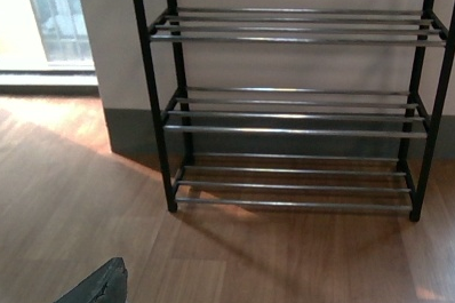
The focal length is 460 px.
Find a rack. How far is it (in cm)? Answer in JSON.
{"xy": [356, 172], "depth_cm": 105.5}
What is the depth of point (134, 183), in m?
1.001
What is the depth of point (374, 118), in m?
1.076
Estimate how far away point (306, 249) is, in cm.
83.3
